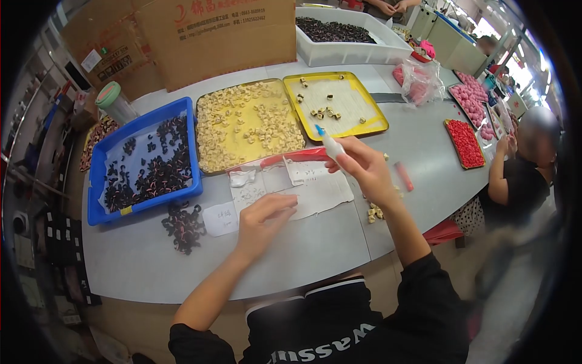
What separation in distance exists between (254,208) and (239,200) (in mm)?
94

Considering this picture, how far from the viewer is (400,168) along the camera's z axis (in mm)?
401

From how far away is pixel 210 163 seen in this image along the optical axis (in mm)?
375

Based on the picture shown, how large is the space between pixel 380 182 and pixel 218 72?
52.1cm

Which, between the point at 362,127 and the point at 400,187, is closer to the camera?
the point at 400,187

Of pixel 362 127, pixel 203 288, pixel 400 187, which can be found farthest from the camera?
pixel 362 127

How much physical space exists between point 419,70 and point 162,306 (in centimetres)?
103.7

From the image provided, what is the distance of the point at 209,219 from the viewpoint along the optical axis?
0.337 m

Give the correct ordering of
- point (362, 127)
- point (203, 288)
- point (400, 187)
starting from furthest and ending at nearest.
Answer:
1. point (362, 127)
2. point (400, 187)
3. point (203, 288)

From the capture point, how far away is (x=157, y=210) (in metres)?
0.334

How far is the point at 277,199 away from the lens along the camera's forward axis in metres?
0.296

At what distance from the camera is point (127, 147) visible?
0.370 meters

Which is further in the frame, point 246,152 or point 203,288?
point 246,152

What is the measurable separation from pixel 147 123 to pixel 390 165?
0.636 metres

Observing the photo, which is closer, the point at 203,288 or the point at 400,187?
the point at 203,288

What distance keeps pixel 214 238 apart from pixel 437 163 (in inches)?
24.18

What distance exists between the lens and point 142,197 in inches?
12.68

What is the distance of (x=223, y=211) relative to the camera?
13.83 inches

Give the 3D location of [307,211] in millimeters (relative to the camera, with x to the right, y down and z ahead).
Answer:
(45, 63, 360)

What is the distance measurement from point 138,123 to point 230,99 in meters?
0.267

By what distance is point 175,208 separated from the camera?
34.4 cm

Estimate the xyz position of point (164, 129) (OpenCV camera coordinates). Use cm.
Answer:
(-30.7, -12.8, 39.6)

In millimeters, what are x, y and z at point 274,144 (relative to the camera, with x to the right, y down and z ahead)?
(-20, -75, 399)
